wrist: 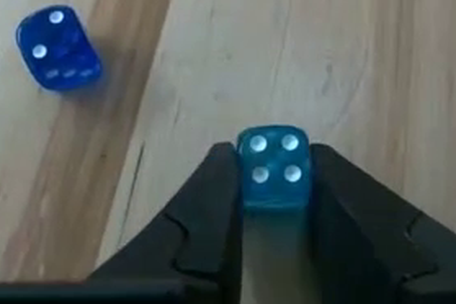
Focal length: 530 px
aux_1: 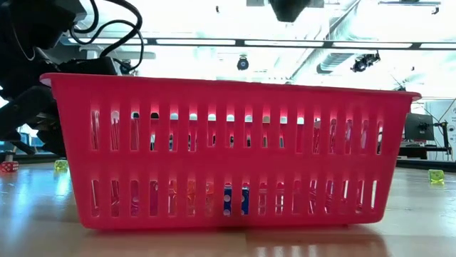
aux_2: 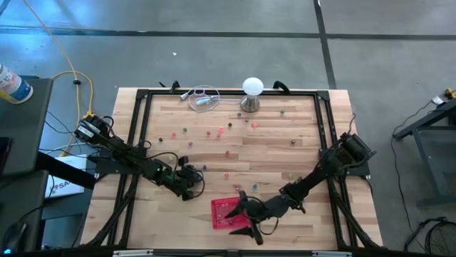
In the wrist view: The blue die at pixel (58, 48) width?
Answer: 1.3 centimeters
